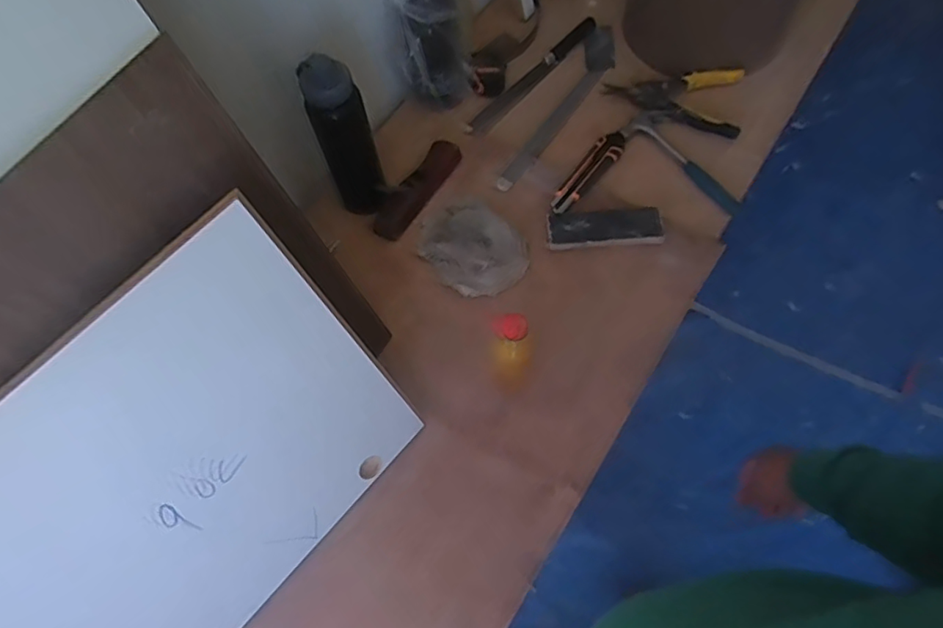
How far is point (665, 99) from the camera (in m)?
0.992
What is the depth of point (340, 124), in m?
0.815
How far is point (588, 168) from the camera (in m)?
0.950
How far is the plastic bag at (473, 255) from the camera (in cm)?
91.5
